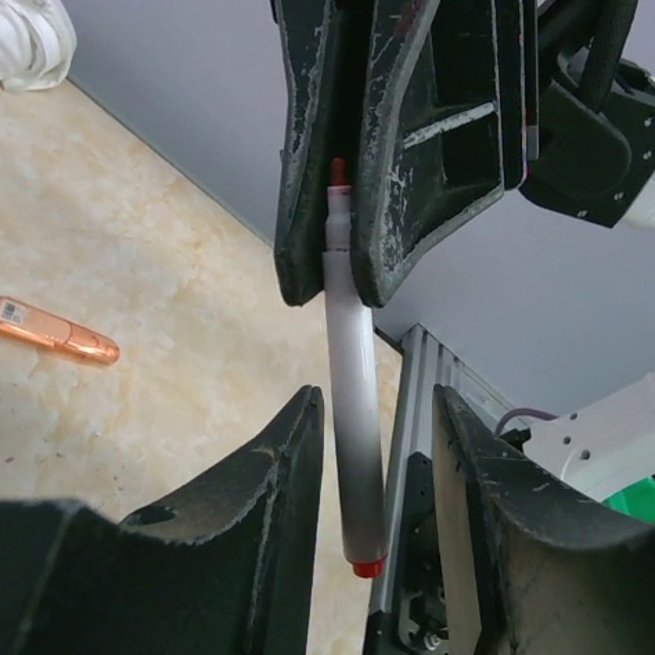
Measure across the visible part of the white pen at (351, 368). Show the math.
Real size ~ 8.2 cm
Edges: (337, 159), (367, 578)
Size in the image = sqrt((367 - 337)**2 + (578 - 159)**2) = 420 px
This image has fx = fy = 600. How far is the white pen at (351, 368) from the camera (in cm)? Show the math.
Depth = focal length * real size / size in the image = 600 * 8.2 / 420 = 11.7 cm
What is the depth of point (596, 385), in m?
0.821
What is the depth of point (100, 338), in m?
0.424
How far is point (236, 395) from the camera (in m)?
0.502
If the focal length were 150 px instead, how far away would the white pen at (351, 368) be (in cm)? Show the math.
Depth = focal length * real size / size in the image = 150 * 8.2 / 420 = 2.9 cm
